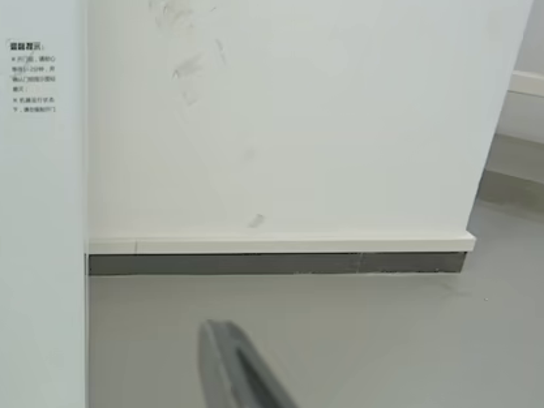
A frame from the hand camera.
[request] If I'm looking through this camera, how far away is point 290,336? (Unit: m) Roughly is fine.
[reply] 1.06 m
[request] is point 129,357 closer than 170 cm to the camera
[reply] Yes
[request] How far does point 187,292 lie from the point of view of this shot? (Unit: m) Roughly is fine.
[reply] 1.13 m
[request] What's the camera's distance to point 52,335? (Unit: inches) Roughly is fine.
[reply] 20 in
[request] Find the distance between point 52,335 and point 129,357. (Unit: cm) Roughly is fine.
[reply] 46 cm
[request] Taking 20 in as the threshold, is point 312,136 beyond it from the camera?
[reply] Yes
